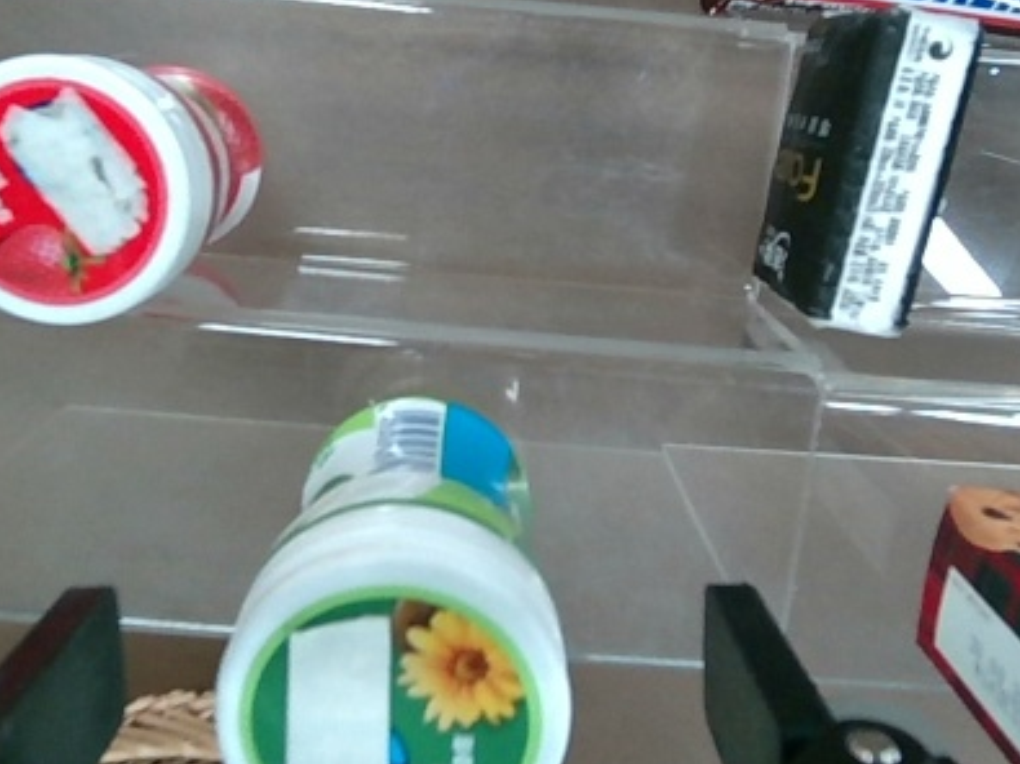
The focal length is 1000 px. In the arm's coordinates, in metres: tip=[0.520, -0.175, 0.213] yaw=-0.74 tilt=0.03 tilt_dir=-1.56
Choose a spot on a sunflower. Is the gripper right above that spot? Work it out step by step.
Sunflower: at (396, 695)
Going straight down, the gripper lands at: (417, 598)
Gap right in the picture ≈ -0.003 m
Gap up in the picture ≈ -0.013 m
Picture right, in the arm's axes = (cos(yaw), sin(yaw)) = (cos(-0.74), sin(-0.74)) = (0.738, -0.674)
Picture up, in the arm's axes = (-sin(yaw), cos(yaw)) = (0.674, 0.738)
Move = gap right × picture right + gap up × picture up = -0.003 × (0.738, -0.674) + (-0.013) × (0.674, 0.738) = (-0.011, -0.008) m
Goal = tip + move = (0.520, -0.175) + (-0.011, -0.008) = (0.509, -0.183) m
Length of the move = √((-0.011)² + (-0.008)²) = 0.014 m
Lined up (within 0.02 m)? 0.014 < 0.02, so yes
